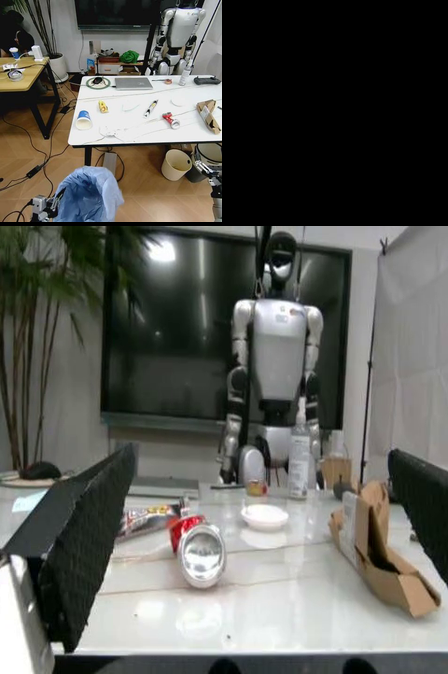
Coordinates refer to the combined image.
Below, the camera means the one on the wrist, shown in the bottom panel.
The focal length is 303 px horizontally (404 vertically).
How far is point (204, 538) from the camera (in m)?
0.347
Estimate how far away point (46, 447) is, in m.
2.533
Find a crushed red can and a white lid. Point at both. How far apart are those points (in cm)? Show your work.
Crushed red can: at (200, 549), depth ≈ 33.9 cm
White lid: at (265, 519), depth ≈ 55.6 cm
Difference across the image ≈ 9.9 cm
Depth difference = 55.6 - 33.9 = 21.7 cm
Distance = sqrt(difference across the image^2 + depth difference^2) = sqrt(9.9^2 + 21.7^2) = 23.9 cm
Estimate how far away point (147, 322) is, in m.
2.408
